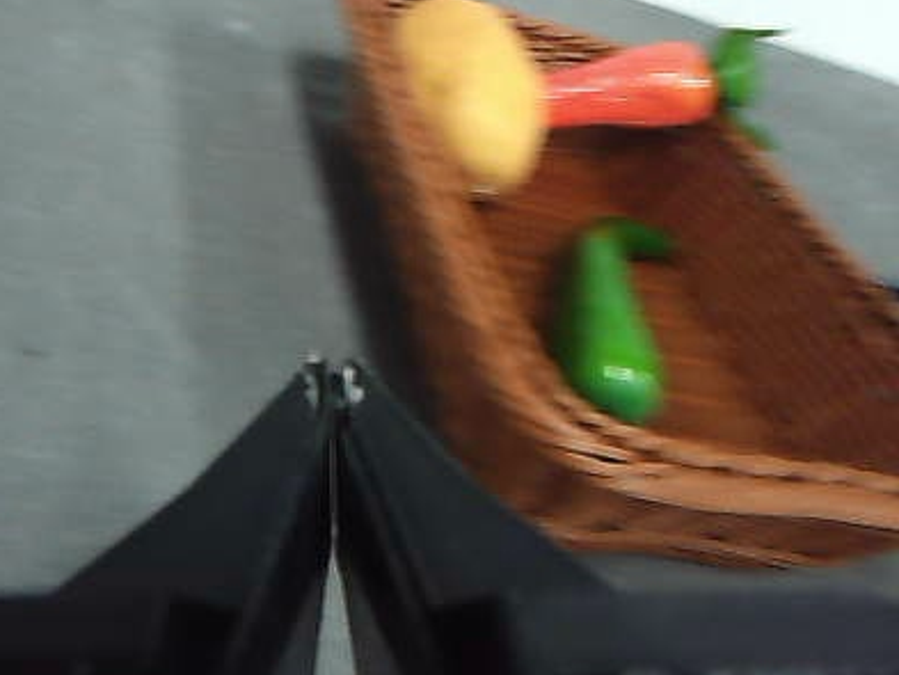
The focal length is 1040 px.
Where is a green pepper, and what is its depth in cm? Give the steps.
Pixel: (602, 321)
Edges: (557, 317), (646, 321)
Size in the image = √((646 - 557)² + (321 - 317)²) = 89 px
True size ≈ 2.9 cm
Depth = focal length · true size / size in the image = 1040 · 2.9 / 89 = 33.9 cm
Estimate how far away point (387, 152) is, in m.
0.370
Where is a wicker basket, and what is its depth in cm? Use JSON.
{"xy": [865, 413], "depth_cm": 36.0}
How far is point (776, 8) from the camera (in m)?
0.870
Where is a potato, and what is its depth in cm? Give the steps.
Pixel: (472, 88)
Edges: (422, 3), (532, 168)
Size in the image = √((532 - 422)² + (168 - 3)²) = 198 px
True size ≈ 8.2 cm
Depth = focal length · true size / size in the image = 1040 · 8.2 / 198 = 43.1 cm
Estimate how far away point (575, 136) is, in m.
0.509
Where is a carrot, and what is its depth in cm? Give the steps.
Pixel: (627, 83)
Edges: (627, 48), (635, 125)
Size in the image = √((635 - 627)² + (125 - 48)²) = 77 px
True size ≈ 3.6 cm
Depth = focal length · true size / size in the image = 1040 · 3.6 / 77 = 48.6 cm
